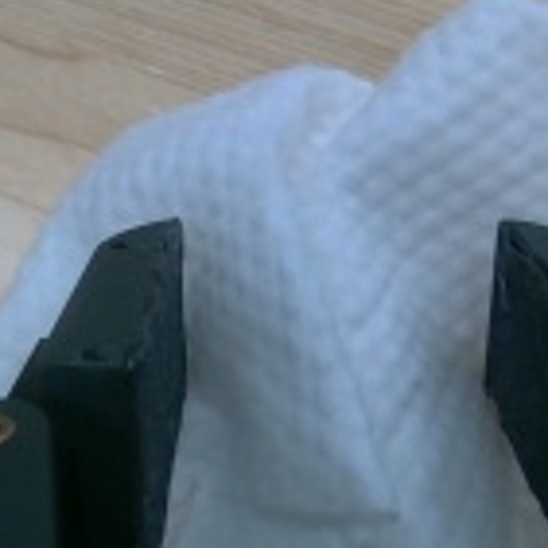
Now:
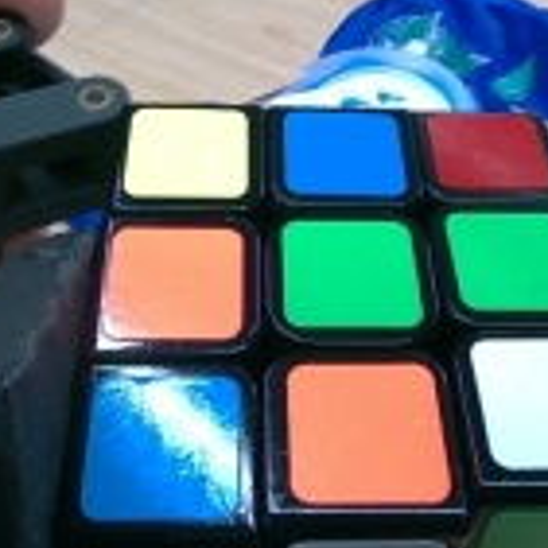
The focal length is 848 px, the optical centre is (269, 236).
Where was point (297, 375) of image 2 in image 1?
out of view
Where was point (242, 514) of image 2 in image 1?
out of view
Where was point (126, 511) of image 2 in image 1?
out of view
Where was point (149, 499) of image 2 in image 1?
out of view
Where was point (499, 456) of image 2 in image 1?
out of view
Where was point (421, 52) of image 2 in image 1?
out of view
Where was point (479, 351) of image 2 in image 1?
out of view
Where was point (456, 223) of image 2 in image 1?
out of view
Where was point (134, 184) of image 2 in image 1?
out of view
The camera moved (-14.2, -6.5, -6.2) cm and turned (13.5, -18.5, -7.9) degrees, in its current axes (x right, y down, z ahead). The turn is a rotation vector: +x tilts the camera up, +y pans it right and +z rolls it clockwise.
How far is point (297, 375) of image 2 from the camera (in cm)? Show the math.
Match in image 1: out of view, so can't triangulate
Estimated depth ≈ 8.2 cm
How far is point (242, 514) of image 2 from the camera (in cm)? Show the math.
Match in image 1: out of view, so can't triangulate
Estimated depth ≈ 7.4 cm
